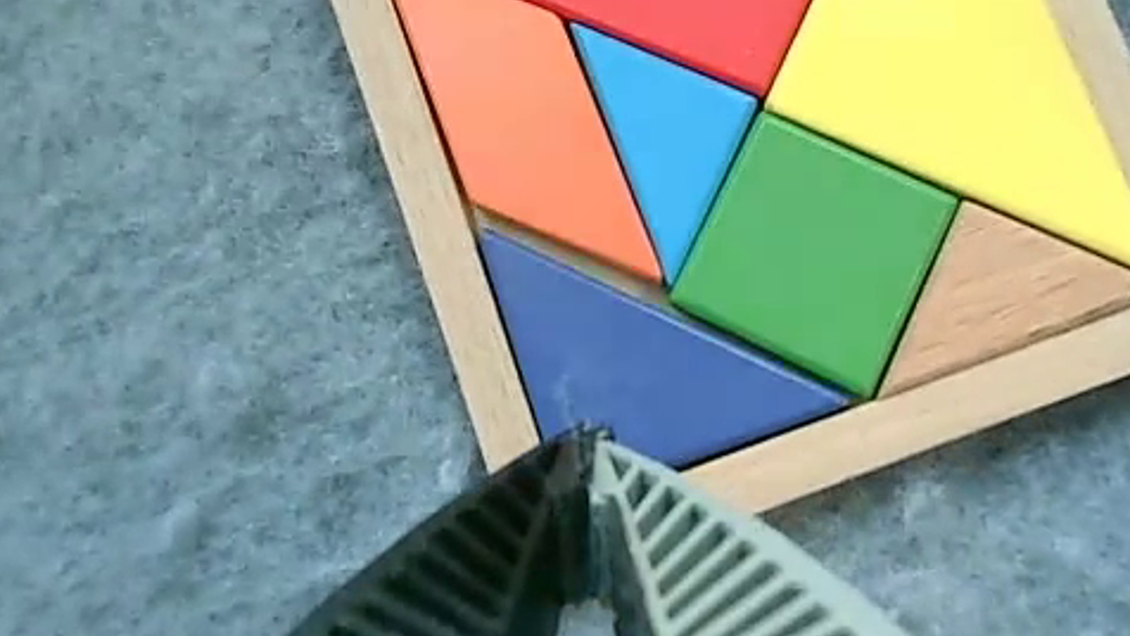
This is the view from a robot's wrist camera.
When handing tools across in bottom-to-top image order, which of the green square or the orange parallelogram passes over last?
1. the green square
2. the orange parallelogram
Answer: 2
Turn the photo upside down with a half-turn. Is the green square then to the right or left of the dark-blue triangle @ (639, 361)?
1. left
2. right
Answer: 1
In standard image pixel coordinates, would the check x(the dark-blue triangle @ (639, 361)) > x(the green square) pass?
1. yes
2. no
Answer: 2
Turn the image a quarter turn anticlockwise: which of the orange parallelogram or the dark-blue triangle @ (639, 361) is then nearer the left-hand edge?
1. the orange parallelogram
2. the dark-blue triangle
Answer: 1
